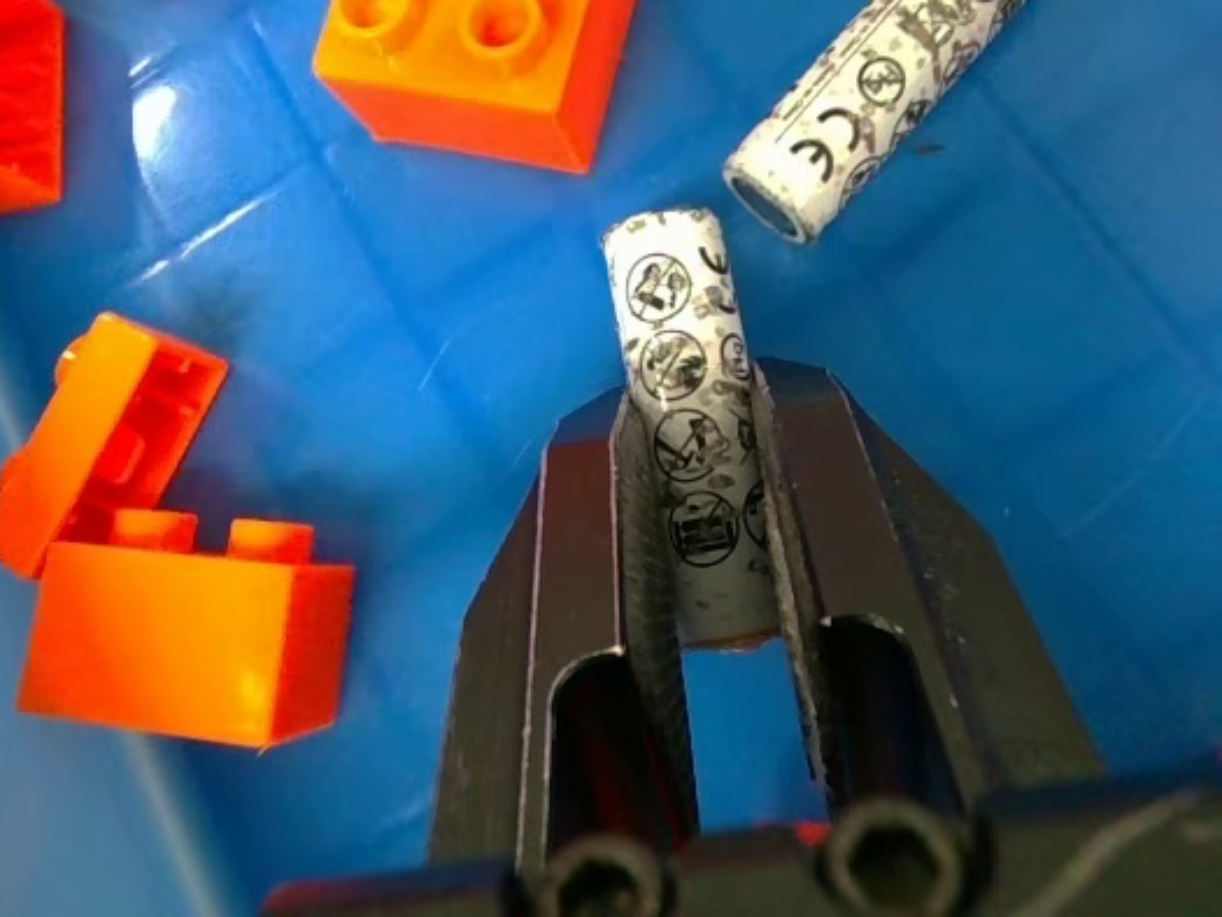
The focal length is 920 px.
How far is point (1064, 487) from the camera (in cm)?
10.5
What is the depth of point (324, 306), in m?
0.12
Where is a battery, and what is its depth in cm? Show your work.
Pixel: (876, 80)
Edges: (862, 11), (947, 87)
Apparent size = sqrt((947 - 862)^2 + (87 - 11)^2) = 114 px
Physical size ≈ 1.3 cm
Distance = focal length * physical size / apparent size = 920 * 1.3 / 114 = 10.5 cm
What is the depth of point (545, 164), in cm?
12.0
